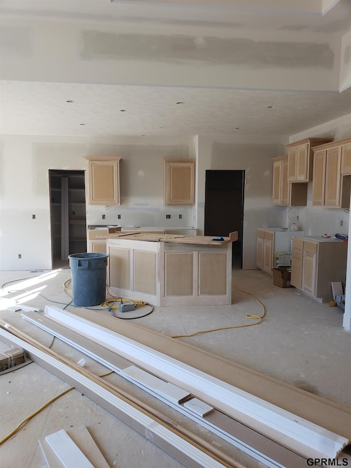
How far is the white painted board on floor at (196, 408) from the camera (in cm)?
226.6
